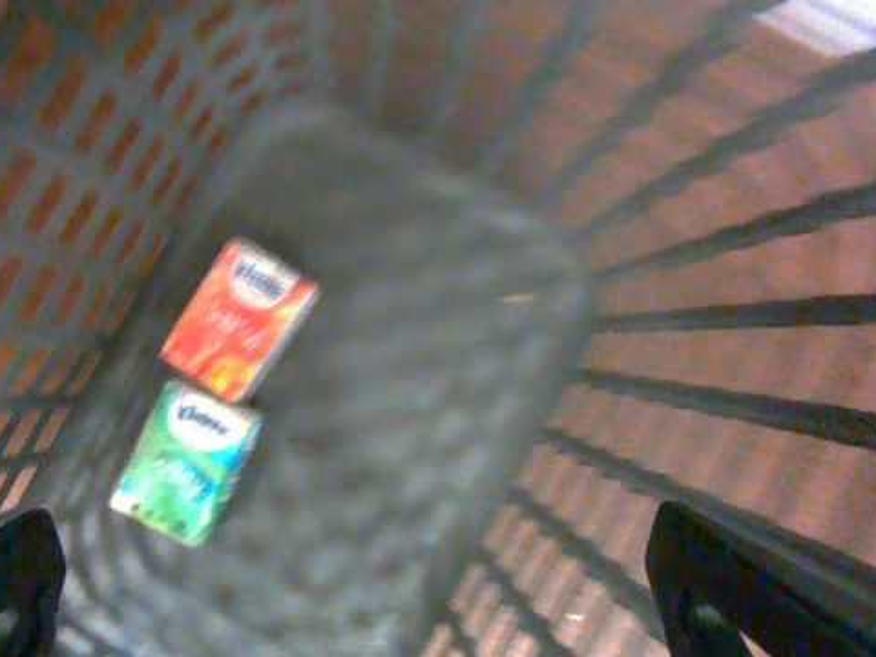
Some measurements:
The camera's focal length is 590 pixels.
Set the gripper width for the orange pack seen at (241,318): how wide is it (meters)? Number only. Answer: 0.054
What's the biggest dimension of the orange pack seen at (241,318) (meters)? Number only. Answer: 0.079
Please report the distance between the lens and the green pack seen at (188,462). In meters, please. Number only. Answer: 0.306
Give the 3D distance separating the orange pack seen at (241,318) and the green pack seen at (188,462). In meters, please. Number only. Answer: 0.079
